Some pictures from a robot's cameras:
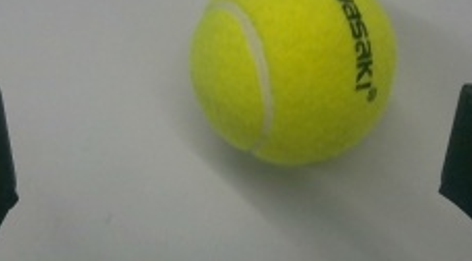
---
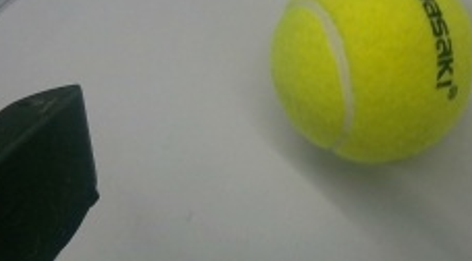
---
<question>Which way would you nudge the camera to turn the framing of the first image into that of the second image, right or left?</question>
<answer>left</answer>
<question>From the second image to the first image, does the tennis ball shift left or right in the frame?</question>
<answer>left</answer>
